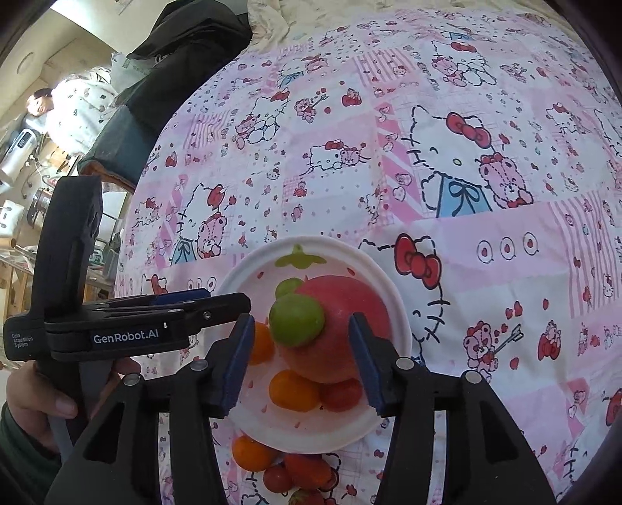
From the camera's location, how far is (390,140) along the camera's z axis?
8.17 inches

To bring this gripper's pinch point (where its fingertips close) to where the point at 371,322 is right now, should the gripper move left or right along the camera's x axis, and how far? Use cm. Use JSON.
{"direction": "right", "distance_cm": 4.4}

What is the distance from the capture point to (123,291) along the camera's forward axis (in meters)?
0.35

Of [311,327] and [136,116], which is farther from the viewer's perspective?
[136,116]

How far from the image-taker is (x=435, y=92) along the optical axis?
0.20m

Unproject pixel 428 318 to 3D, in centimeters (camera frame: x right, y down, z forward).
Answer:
(9.6, 4.6, 16.0)

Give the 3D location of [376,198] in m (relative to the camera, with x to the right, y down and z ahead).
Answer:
(0.067, -0.054, 0.203)

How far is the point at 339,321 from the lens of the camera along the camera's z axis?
0.451 feet

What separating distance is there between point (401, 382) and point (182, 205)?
1.208 feet

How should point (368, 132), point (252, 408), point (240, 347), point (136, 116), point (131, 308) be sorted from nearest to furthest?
1. point (240, 347)
2. point (131, 308)
3. point (252, 408)
4. point (368, 132)
5. point (136, 116)

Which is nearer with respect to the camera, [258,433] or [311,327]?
[311,327]

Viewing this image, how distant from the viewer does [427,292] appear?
0.538 ft

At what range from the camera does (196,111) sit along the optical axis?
0.39 metres

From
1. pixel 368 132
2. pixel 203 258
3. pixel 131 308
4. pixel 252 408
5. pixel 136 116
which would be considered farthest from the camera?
pixel 136 116

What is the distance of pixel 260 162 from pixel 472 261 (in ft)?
0.88

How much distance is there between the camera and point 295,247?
22.4cm

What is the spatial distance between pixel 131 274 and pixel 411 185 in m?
0.42

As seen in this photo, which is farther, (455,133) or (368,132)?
(368,132)

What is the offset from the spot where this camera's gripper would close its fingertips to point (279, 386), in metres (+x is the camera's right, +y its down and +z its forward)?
(-0.018, 0.064, 0.040)

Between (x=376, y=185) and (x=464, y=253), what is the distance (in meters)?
0.10

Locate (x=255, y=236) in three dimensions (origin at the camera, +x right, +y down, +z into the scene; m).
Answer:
(-0.049, -0.023, 0.256)

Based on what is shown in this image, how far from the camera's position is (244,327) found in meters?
0.10

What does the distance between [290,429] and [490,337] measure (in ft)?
0.60

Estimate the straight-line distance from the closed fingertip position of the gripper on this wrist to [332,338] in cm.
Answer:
2.1

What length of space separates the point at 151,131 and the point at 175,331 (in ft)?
1.79

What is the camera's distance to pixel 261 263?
0.24m

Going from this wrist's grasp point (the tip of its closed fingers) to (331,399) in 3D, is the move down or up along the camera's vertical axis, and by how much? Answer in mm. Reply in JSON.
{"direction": "down", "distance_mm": 73}
